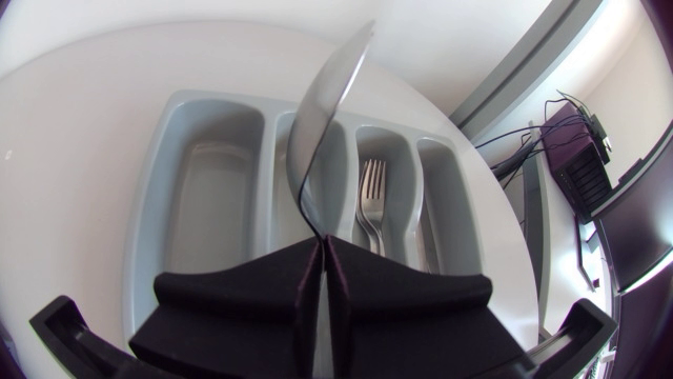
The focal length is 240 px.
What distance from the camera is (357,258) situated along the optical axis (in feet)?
0.220

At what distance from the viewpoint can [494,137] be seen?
0.691m

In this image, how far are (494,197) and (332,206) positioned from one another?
11.86 inches

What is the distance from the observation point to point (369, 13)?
15.27 inches

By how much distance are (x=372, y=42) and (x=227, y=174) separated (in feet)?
1.417

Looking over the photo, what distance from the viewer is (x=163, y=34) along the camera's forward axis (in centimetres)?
26.9

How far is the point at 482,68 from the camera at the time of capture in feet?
1.785

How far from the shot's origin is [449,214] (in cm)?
22.7

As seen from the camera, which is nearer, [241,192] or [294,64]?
[241,192]

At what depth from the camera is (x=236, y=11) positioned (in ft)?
1.088

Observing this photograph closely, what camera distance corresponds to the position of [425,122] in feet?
1.130

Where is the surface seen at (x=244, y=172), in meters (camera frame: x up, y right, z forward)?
(0.005, -0.074, 0.206)

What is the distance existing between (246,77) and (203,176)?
148 millimetres

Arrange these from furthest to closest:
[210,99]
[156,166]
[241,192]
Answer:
[241,192]
[210,99]
[156,166]

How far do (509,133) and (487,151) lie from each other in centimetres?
11.6

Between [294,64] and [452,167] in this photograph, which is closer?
[452,167]

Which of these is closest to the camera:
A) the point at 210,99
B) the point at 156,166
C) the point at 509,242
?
the point at 156,166

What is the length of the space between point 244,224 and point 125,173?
131 mm

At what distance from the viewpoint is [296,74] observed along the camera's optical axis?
301 mm

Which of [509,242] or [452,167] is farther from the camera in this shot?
[509,242]

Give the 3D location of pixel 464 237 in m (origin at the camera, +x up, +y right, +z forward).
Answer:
(-0.059, 0.136, 0.204)

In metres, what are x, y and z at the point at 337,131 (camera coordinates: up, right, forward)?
(0.039, 0.008, 0.197)

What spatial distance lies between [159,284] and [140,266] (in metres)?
0.108
